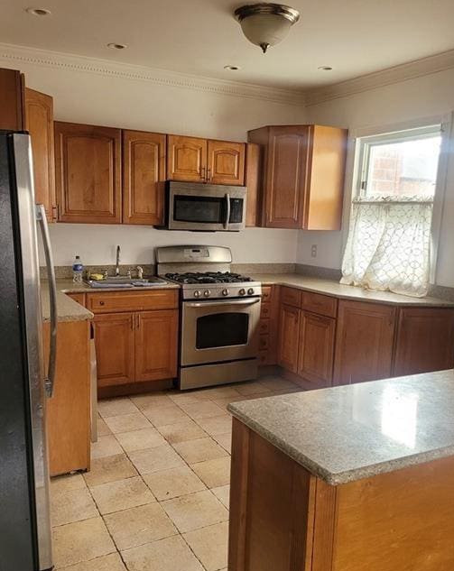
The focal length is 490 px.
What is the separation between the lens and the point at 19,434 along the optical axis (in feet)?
5.81

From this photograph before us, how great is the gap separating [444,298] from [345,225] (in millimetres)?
1217

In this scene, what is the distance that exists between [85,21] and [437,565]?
10.7 ft

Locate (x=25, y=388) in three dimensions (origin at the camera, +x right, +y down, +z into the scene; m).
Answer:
(-0.73, 0.37, 1.75)

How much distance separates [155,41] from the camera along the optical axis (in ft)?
11.1

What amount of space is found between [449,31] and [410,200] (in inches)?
48.3

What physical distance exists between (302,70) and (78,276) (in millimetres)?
2499

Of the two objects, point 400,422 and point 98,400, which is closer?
point 400,422

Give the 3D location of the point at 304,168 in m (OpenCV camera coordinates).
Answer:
(0.68, -1.03, 4.29)

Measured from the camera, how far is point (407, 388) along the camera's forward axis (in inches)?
61.9

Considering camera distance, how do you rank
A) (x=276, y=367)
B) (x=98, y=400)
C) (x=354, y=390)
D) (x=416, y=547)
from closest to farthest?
1. (x=416, y=547)
2. (x=354, y=390)
3. (x=98, y=400)
4. (x=276, y=367)

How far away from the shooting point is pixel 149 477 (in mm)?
2733

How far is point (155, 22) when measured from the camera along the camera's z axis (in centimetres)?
299

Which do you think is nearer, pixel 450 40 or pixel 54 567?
pixel 54 567

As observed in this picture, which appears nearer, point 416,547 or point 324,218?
point 416,547

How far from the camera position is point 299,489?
112 centimetres

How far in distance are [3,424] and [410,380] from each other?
4.73ft

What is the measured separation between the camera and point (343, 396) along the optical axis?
1473mm

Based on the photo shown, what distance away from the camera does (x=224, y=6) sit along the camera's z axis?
2720 mm

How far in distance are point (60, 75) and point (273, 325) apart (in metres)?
2.75

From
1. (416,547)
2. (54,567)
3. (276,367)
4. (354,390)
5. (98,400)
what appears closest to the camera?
(416,547)

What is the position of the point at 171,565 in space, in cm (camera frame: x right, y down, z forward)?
(-24, 120, 207)

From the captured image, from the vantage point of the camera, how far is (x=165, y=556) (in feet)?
6.96
